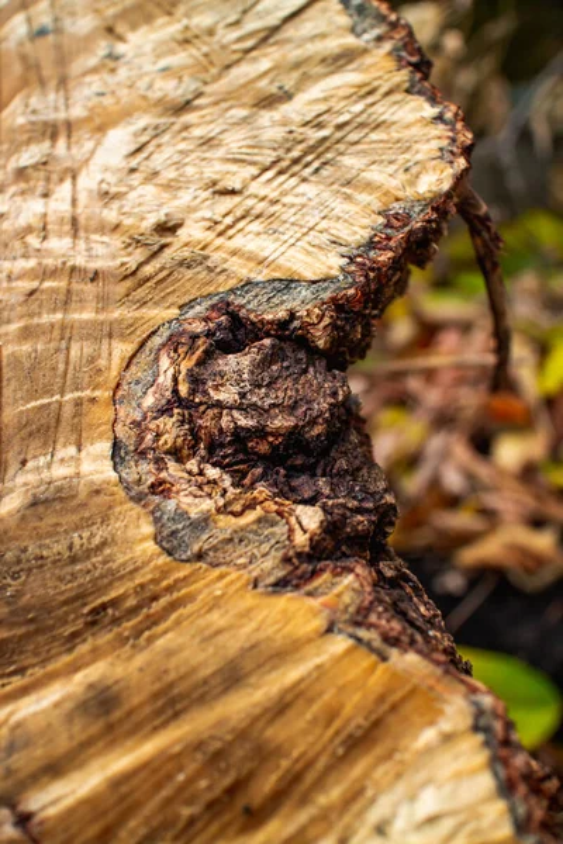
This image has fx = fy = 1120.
Does the width of the gnarled knot at (x=247, y=442) exceed 20 cm?
Answer:
Nope
From this vantage point, how far off is the thin twig at (x=491, y=277)? Round it. Tell me briefly.
Answer:
42 cm.
